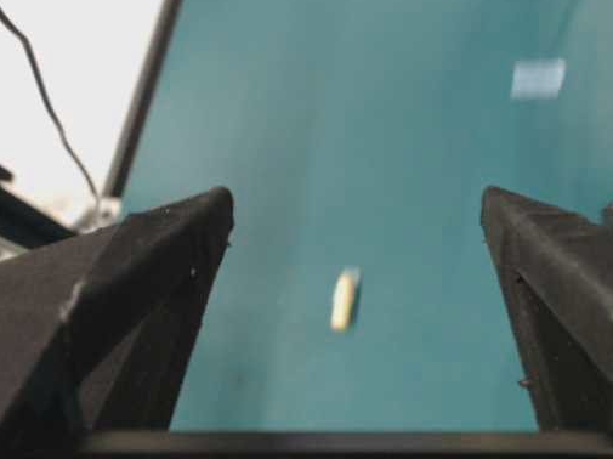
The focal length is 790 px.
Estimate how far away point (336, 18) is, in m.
0.459
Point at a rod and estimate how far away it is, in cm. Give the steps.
Location: (346, 299)
Endpoints: (343, 331), (348, 267)
Size in pixels = √((348 − 343)² + (331 − 267)²) = 64 px
Real size ≈ 3.3 cm
Distance from the camera = focal length × real size / size in pixels = 790 × 3.3 / 64 = 40.7 cm
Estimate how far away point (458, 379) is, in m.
0.382
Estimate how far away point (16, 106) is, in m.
0.463
